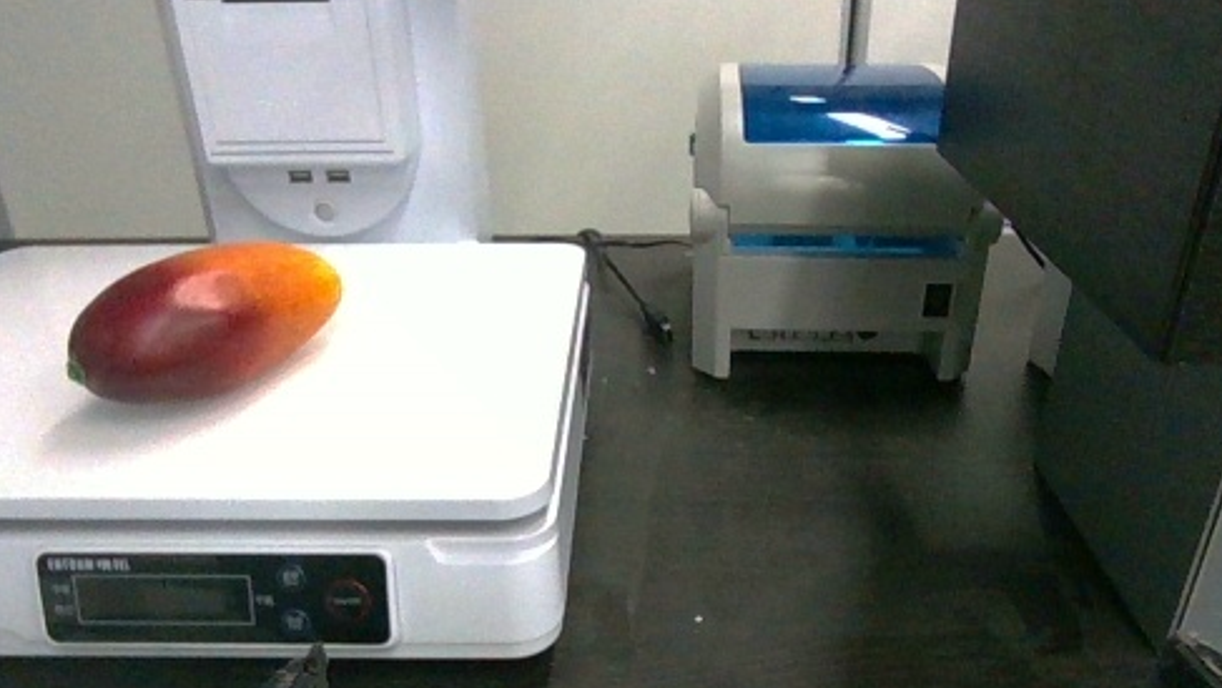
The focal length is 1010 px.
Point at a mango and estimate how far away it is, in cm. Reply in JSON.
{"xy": [204, 322], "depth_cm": 40.3}
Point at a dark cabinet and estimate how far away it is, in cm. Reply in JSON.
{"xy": [1170, 111], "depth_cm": 28.0}
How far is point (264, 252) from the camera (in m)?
0.438
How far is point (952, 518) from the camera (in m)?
0.515
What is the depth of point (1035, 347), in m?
0.666
